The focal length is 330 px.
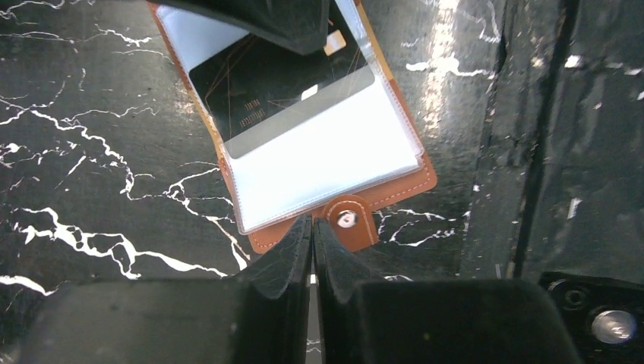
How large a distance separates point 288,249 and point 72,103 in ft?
0.603

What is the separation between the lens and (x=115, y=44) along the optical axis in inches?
7.42

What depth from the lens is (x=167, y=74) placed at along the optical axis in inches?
7.39

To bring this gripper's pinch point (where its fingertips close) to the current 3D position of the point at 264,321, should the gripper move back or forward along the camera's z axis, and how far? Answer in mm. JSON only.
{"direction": "back", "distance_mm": 102}

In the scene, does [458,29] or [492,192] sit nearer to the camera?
[458,29]

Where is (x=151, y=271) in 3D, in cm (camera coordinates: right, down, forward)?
(-10.6, 5.6, 21.0)

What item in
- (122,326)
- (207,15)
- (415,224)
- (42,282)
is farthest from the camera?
(42,282)

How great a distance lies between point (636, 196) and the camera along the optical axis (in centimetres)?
17.1

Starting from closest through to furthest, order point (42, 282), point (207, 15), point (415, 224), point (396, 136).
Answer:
point (207, 15), point (396, 136), point (415, 224), point (42, 282)

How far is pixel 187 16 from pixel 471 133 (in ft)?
0.535

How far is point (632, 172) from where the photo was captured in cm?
17.0

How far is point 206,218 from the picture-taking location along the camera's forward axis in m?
0.200

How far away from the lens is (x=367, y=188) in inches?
6.11

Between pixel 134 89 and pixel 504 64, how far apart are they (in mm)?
209

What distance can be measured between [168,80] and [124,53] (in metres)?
0.031

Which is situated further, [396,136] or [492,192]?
[492,192]

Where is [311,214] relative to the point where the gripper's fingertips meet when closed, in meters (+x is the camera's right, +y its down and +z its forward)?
(0.000, -0.004, 0.005)

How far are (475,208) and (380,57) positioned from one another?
4.14 inches

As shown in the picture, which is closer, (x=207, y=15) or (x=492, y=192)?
(x=207, y=15)

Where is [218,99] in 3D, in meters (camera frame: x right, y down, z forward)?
(-0.052, -0.046, 0.174)

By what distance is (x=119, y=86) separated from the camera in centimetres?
19.2

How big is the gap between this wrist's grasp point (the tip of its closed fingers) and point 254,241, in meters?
0.036

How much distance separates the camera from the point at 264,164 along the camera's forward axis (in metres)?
0.168

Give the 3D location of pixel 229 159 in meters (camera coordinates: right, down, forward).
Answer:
(-0.046, -0.014, 0.175)

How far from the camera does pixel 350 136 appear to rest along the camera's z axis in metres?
0.161

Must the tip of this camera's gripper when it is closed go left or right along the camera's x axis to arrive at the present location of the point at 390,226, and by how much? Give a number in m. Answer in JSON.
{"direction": "right", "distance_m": 0.045}

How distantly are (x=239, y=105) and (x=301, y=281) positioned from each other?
0.114 m
